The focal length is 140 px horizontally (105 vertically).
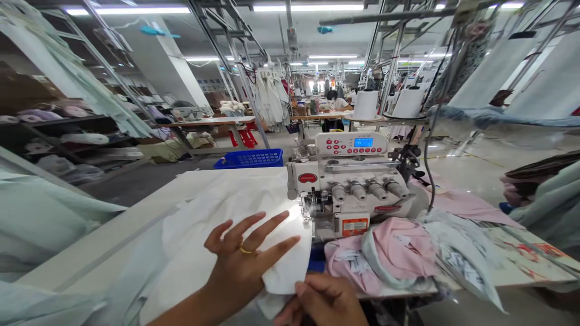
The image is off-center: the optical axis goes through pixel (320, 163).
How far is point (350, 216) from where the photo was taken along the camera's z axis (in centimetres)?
28.7

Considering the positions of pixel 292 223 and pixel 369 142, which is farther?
pixel 369 142

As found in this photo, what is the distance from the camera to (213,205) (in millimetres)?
409

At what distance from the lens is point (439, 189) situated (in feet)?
1.607

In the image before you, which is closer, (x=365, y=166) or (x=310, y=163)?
(x=310, y=163)

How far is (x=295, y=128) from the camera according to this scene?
7.239ft

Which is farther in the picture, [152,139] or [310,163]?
[152,139]

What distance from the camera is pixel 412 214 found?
33.5cm

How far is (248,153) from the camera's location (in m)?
2.034

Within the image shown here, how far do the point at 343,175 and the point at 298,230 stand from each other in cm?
15.1

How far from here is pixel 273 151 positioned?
2.083 metres

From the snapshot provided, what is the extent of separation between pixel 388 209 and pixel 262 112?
298.5cm

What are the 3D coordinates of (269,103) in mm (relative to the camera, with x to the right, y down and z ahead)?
(-823, -1283, 2322)

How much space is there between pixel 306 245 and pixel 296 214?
0.242 feet

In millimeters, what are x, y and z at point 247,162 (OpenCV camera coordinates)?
(-1106, -13, 2185)

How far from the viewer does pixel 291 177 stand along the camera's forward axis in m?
0.255

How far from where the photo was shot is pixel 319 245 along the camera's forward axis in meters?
0.331

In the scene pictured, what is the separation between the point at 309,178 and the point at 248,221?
0.120 meters

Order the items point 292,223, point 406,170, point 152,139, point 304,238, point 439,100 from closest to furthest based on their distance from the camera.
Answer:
point 304,238
point 292,223
point 406,170
point 439,100
point 152,139

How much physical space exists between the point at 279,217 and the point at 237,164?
2233mm

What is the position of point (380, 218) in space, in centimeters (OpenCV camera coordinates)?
(13.8, 16.9, 33.3)

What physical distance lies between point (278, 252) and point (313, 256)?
0.164 m

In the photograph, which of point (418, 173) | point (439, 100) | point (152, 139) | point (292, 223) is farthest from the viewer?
point (152, 139)
